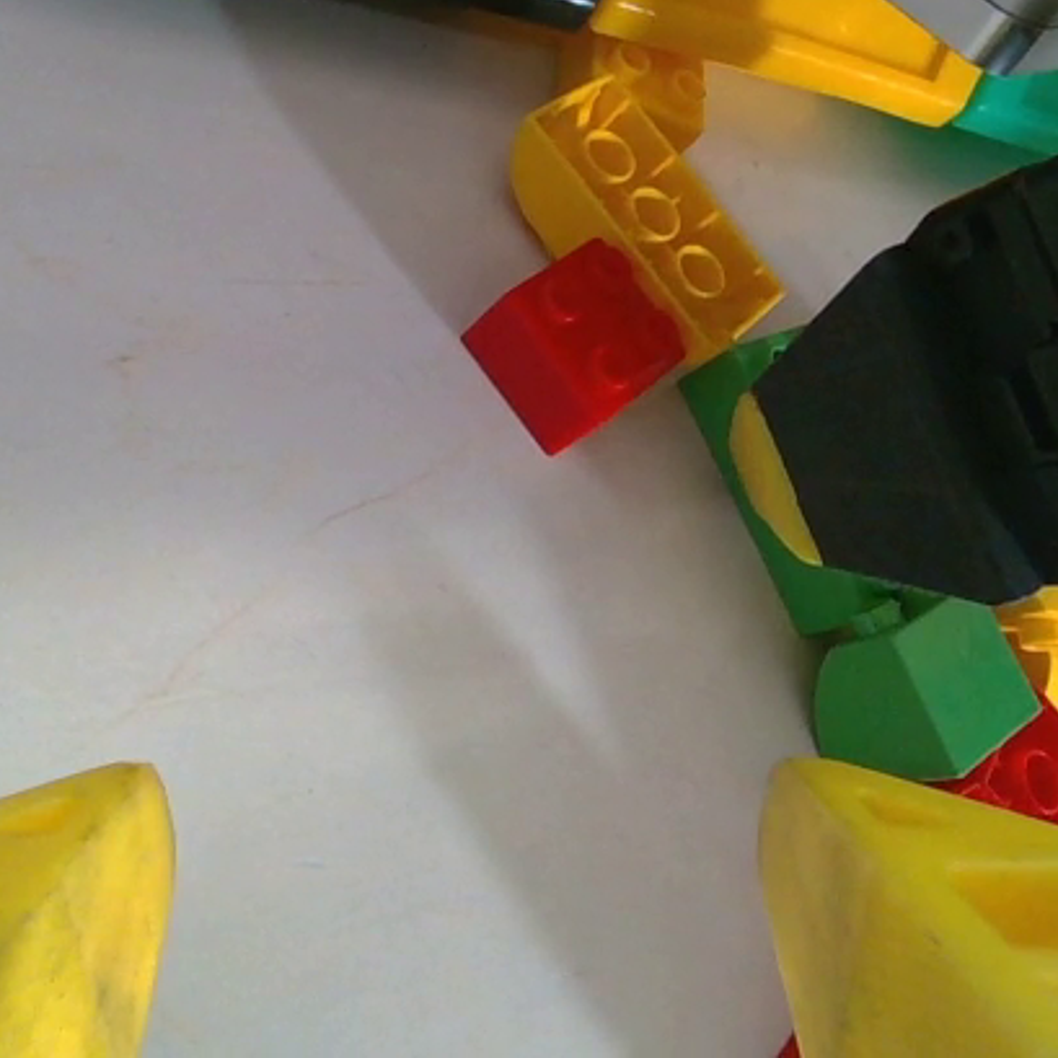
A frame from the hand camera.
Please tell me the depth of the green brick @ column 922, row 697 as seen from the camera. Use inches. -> around 7.6 in
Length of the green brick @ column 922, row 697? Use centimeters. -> around 4.3 cm
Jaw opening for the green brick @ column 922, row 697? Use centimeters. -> around 2.9 cm
